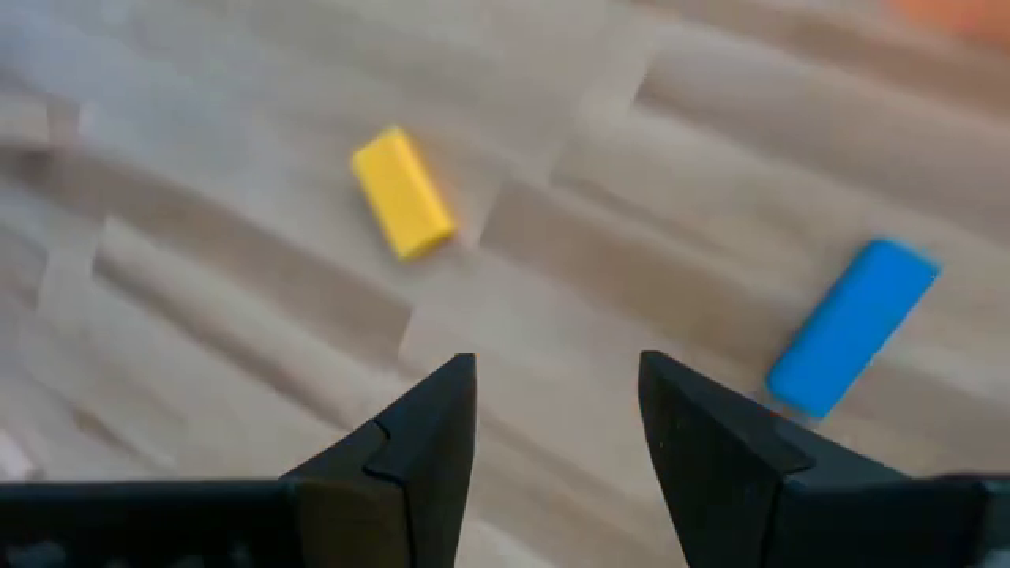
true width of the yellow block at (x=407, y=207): 3.4 centimeters.
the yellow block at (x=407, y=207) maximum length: 6.4 centimeters.
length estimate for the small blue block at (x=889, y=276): 7.8 centimeters.
